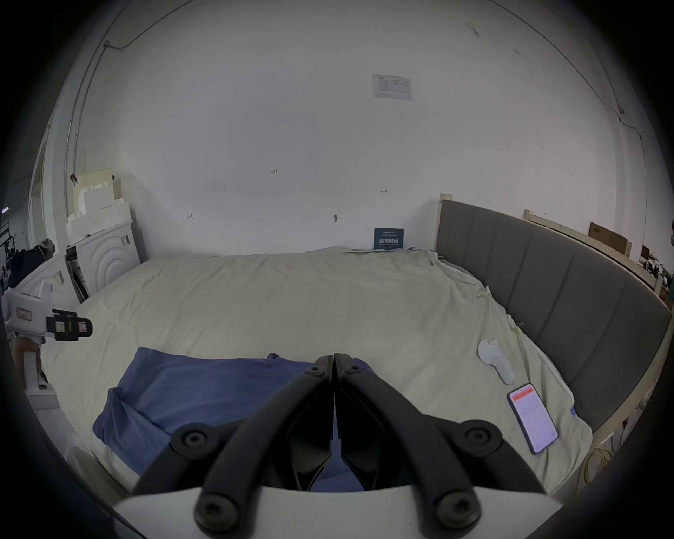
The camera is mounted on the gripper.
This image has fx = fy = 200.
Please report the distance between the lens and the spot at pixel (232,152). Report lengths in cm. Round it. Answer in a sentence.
It's 92 cm away.
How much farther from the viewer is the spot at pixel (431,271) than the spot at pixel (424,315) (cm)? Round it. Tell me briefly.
23 cm farther.
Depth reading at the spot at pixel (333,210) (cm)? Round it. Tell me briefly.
108 cm, roughly.
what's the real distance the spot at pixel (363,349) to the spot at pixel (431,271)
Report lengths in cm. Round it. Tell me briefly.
approx 49 cm
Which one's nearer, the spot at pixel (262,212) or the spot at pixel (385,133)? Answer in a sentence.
The closer one is the spot at pixel (385,133).
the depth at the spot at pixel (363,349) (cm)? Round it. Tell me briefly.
About 44 cm from the camera.
